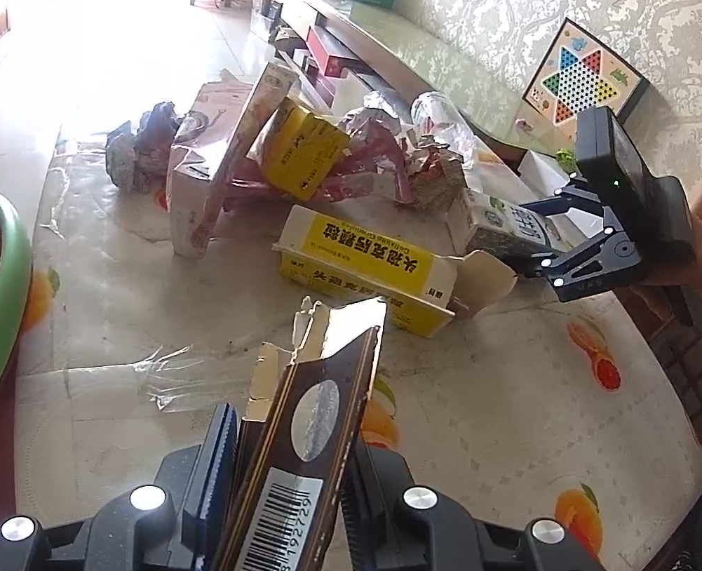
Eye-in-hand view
Operator: From the camera's point of view, how much farther is the spot at (86,258) than the spot at (66,496)? I need it in centimetres. Use a full sentence.
Robot: Seen from the camera, the spot at (86,258) lies further off than the spot at (66,496) by about 9.4cm.
Operator: From the camera's point of view, how much farther is the spot at (515,501) than the spot at (62,473)? I need it in centimetres. Use a full sentence.
Robot: Seen from the camera, the spot at (515,501) lies further off than the spot at (62,473) by about 6.6cm.
Operator: From the camera's point of view, how much farther is the spot at (531,335) than the spot at (503,286)? I need it in centimetres. Use a full sentence.
Robot: Seen from the camera, the spot at (531,335) lies further off than the spot at (503,286) by about 5.9cm.
Operator: How far off is the spot at (372,541) from whoever took this picture? I need it in centimetres. Use a full sentence.
Robot: The distance from the camera to the spot at (372,541) comes out to 6.9cm.
Operator: Using depth, how far is the spot at (86,258) from the spot at (515,501)? I need it in centimetres. Use a full sentence.
Robot: The real-world distance between the spot at (86,258) and the spot at (515,501) is approximately 30.7cm.
